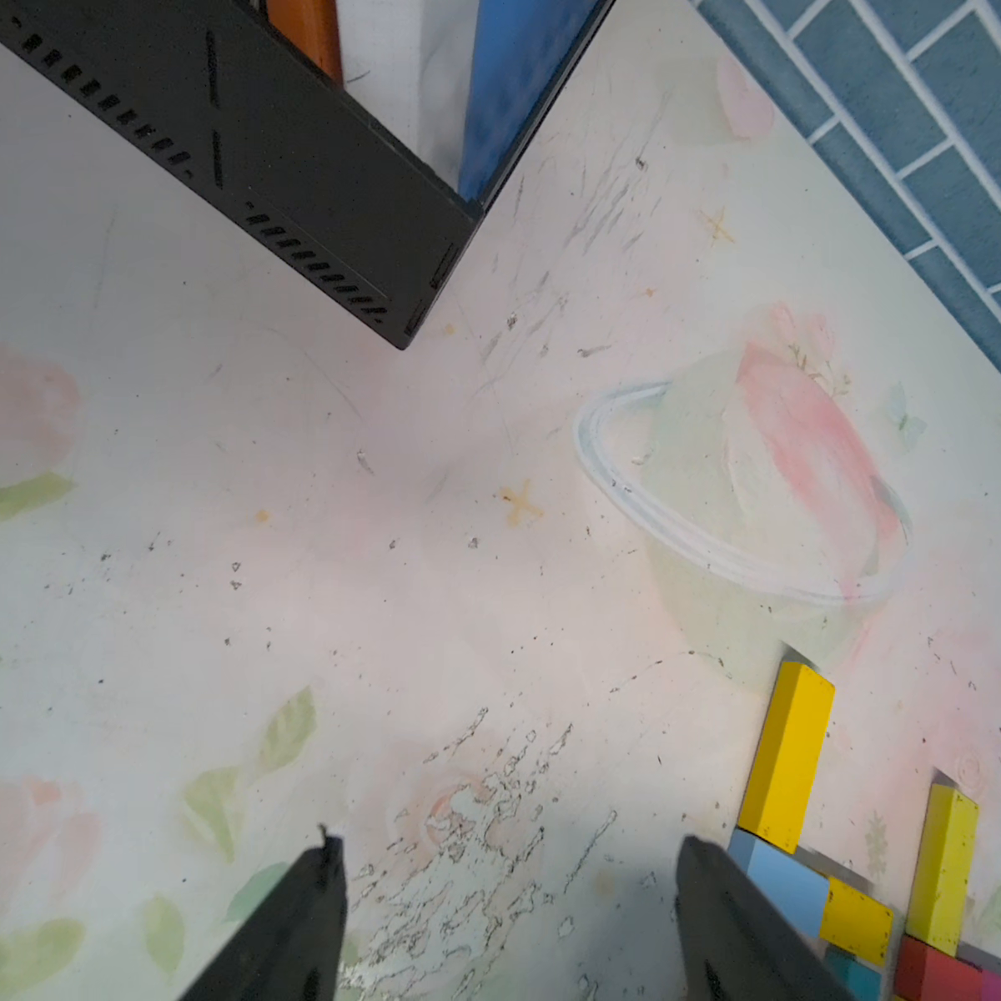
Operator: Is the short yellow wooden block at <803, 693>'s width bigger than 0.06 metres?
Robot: no
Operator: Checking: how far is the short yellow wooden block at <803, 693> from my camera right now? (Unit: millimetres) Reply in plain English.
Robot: Along the camera's viewing axis, the short yellow wooden block at <803, 693> is 312 millimetres out.
